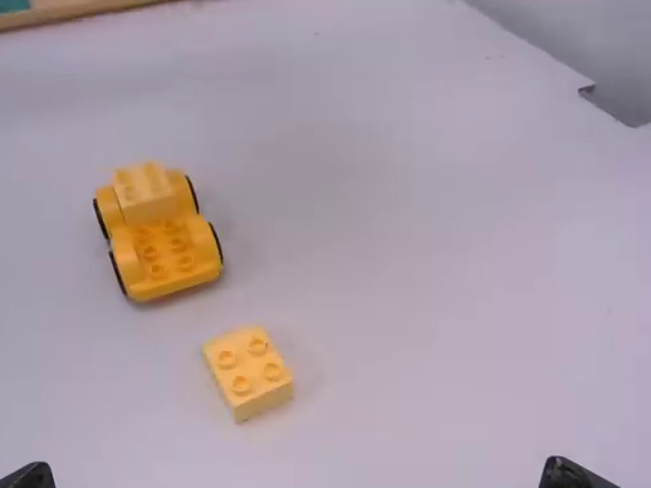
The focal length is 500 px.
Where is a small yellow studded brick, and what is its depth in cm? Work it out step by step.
Location: (253, 377)
Edges: (231, 332), (268, 407)
Size in pixels = √((268 - 231)² + (407 - 332)²) = 84 px
Real size ≈ 4.2 cm
Distance = focal length × real size / size in pixels = 500 × 4.2 / 84 = 25.0 cm
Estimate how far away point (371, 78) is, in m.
0.440
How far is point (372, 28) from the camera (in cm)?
49.7
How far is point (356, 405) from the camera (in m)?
0.251
